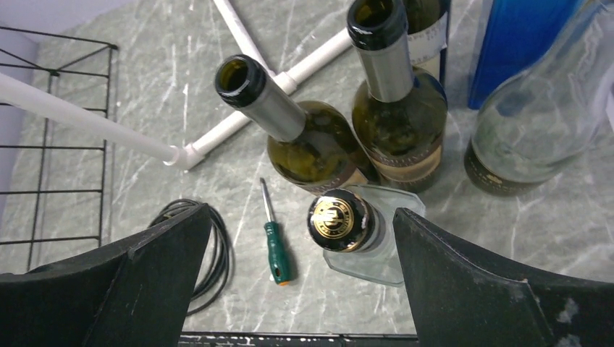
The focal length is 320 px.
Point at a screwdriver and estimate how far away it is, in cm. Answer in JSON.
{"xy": [278, 258], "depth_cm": 42.0}
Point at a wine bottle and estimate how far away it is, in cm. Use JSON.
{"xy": [542, 112], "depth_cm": 20.8}
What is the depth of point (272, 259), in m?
0.422
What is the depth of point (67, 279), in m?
0.064
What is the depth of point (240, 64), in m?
0.171
